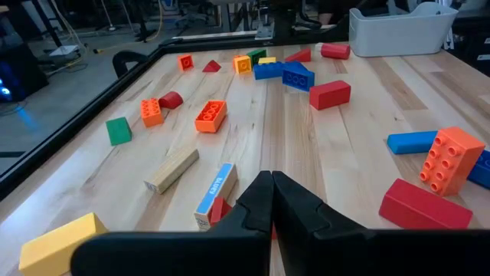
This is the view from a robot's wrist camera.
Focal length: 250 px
Looking down the gripper's axis, the fingertips are behind the orange block @ (456, 149) by 11.0 centimetres.
I need to move sideways to line up with the yellow block @ (47, 252), and the move is 18.4 centimetres to the left.
To line the gripper up with the orange block @ (456, 149), it needs to move 17.9 centimetres to the right.
The side offset from the fingertips to the red curved block @ (171, 100) works out to 15.3 centimetres to the left.
Along the tool axis, the yellow block @ (47, 252) sits beyond the tool tip by 7.0 centimetres.
From where the picture was taken, the red curved block @ (171, 100) is about 46.1 centimetres away.
